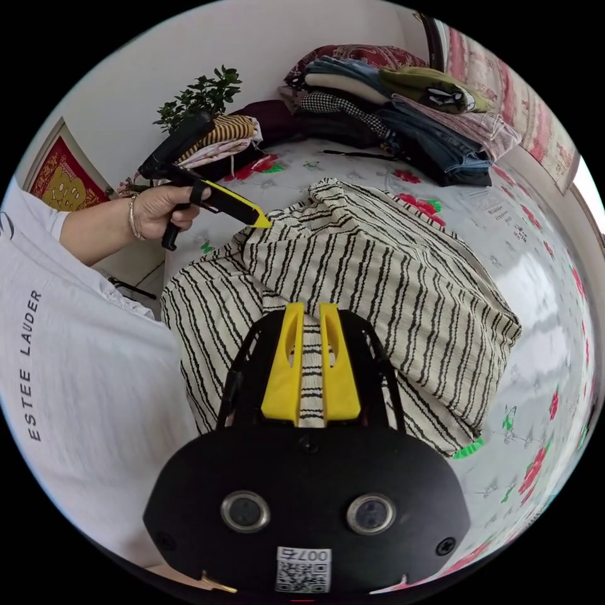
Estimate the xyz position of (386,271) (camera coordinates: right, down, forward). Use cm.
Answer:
(14.1, -6.2, 28.1)

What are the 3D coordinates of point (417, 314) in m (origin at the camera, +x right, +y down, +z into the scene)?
(0.185, 0.011, 0.255)

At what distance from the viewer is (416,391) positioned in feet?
0.74

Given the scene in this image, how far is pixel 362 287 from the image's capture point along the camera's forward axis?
0.951 feet

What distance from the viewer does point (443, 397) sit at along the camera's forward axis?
0.20 metres

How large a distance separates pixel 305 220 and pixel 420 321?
0.30 m

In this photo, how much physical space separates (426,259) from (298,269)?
272 millimetres

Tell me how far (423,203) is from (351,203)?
235 millimetres

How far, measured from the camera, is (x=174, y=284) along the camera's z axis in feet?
1.23

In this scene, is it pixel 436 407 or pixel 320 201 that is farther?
pixel 320 201

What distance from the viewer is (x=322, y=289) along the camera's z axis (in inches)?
12.11

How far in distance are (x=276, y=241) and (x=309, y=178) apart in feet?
1.10

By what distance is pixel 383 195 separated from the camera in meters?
0.40

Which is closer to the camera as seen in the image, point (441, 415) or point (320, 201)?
point (441, 415)

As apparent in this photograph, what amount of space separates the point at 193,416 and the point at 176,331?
181 mm

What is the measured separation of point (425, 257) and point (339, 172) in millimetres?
418

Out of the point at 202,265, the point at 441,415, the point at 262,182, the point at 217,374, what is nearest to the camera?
the point at 441,415

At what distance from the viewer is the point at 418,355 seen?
0.24 meters

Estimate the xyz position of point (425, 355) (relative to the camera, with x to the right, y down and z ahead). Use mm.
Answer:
(191, 75, 235)

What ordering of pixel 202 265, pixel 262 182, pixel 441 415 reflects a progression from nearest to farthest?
pixel 441 415 → pixel 202 265 → pixel 262 182

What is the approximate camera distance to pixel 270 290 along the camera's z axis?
0.33 meters

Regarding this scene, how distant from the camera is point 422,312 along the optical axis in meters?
0.25

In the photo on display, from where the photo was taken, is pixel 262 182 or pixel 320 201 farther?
pixel 262 182
